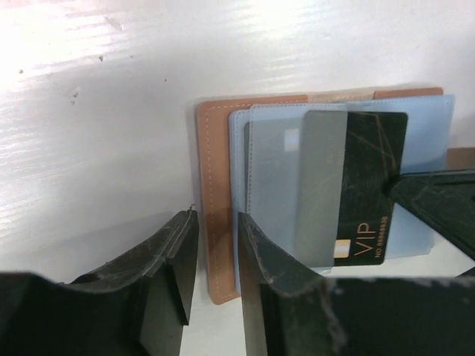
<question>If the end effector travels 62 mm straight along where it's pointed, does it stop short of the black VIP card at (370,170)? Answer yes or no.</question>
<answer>no</answer>
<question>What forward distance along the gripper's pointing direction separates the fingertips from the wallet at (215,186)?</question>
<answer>about 12 mm</answer>
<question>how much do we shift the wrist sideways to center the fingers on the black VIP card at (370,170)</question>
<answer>right: 78 mm</answer>
